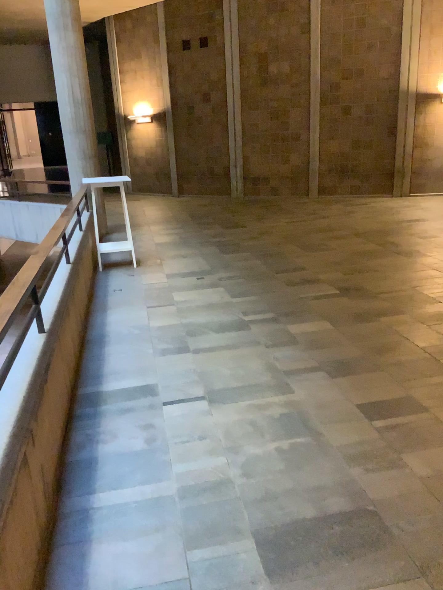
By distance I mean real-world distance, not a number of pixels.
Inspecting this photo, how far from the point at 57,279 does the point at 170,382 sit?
1.31 meters

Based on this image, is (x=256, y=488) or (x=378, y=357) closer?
(x=256, y=488)

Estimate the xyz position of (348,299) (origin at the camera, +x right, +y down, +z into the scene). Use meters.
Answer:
(1.29, 0.11, 4.95)

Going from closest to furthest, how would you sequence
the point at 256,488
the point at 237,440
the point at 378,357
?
the point at 256,488, the point at 237,440, the point at 378,357

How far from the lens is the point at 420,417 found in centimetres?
299

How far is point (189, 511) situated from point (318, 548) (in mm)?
618

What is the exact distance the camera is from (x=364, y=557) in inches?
80.4

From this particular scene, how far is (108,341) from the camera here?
430cm

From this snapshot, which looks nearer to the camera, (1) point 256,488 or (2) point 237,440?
(1) point 256,488

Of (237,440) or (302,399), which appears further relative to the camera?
(302,399)

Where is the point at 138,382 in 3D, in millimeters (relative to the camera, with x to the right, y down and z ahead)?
(-598, 686, 3582)

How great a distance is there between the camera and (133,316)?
15.8 ft

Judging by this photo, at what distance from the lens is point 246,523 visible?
225 centimetres

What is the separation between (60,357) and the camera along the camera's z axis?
3115 mm

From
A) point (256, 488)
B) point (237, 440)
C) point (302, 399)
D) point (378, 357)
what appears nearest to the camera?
point (256, 488)

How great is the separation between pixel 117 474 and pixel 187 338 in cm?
177

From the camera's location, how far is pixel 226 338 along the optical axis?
4.22m

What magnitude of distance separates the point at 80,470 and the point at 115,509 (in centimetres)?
38

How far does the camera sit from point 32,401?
243 centimetres

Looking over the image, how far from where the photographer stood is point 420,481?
245 centimetres

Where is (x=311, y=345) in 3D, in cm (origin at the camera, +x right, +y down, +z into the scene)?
(74, 47, 401)

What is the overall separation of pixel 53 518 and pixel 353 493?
4.71 feet

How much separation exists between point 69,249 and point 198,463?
118 inches
